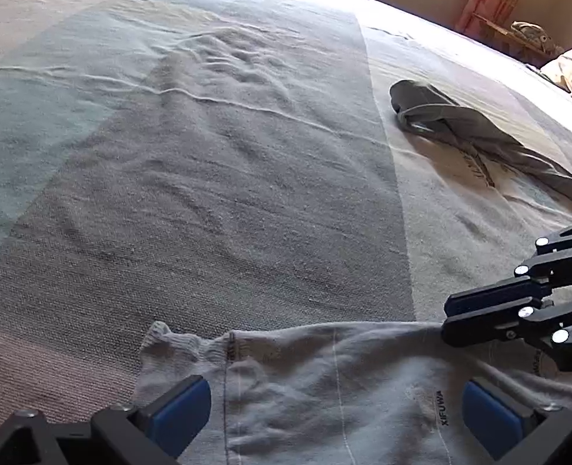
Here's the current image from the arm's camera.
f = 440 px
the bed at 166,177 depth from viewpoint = 277 mm
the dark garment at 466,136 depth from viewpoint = 464 mm
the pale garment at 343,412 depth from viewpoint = 180 mm
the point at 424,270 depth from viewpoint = 275 mm
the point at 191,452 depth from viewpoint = 151 mm
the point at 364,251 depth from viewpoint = 271 mm
